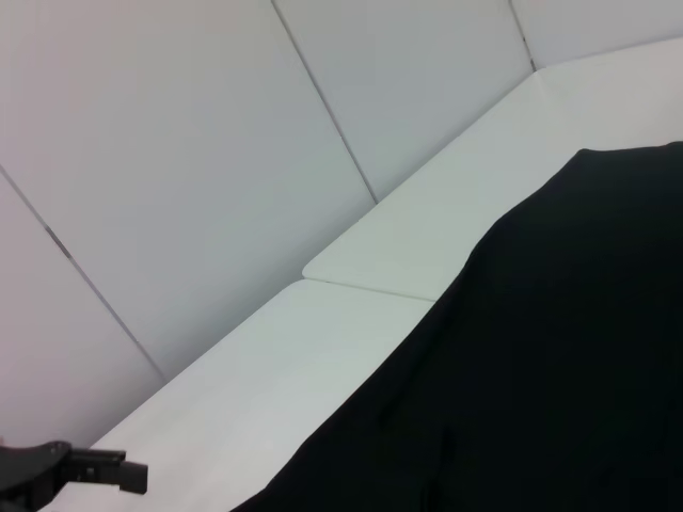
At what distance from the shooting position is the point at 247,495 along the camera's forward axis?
1.747 feet

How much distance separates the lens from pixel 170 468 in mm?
626

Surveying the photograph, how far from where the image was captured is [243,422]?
0.63 m

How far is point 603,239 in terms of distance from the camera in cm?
59.0

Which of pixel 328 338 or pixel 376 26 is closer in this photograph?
pixel 328 338

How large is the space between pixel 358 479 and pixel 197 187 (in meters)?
0.48

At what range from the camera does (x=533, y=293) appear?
22.48 inches

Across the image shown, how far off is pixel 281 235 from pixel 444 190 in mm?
235

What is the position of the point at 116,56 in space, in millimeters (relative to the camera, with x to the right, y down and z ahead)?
(-271, -238, 767)

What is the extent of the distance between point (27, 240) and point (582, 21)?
0.85 metres

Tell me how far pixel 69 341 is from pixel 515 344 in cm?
54.1

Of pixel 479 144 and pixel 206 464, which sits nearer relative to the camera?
pixel 206 464

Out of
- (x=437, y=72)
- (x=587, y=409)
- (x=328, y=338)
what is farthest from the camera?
(x=437, y=72)

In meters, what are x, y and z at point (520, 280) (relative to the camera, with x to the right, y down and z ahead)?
(0.160, 0.020, 0.600)

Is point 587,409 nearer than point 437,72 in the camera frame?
Yes

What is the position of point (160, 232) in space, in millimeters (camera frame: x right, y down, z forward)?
(-237, -33, 822)

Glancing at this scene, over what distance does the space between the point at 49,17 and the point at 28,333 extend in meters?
0.36

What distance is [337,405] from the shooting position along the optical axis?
578 millimetres

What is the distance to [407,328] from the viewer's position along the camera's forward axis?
2.072 ft

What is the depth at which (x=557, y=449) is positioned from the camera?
0.41m

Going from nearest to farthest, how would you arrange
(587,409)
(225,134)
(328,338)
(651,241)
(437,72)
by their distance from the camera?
(587,409), (651,241), (328,338), (225,134), (437,72)

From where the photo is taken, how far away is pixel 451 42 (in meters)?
1.02

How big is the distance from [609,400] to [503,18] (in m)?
0.81
